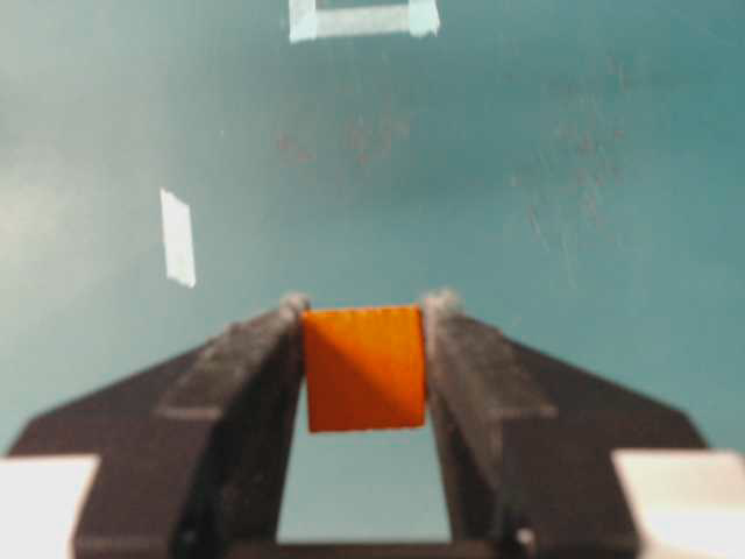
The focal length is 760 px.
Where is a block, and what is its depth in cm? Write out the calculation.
Location: (363, 369)
Endpoints: (362, 309), (367, 430)
Apparent span = sqrt((367 - 362)^2 + (430 - 309)^2) = 121 px
Real span: about 2.4 cm
Depth = focal length * real span / apparent span = 760 * 2.4 / 121 = 15.1 cm
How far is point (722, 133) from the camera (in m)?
0.319
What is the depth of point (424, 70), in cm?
32.5
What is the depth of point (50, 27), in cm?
33.3
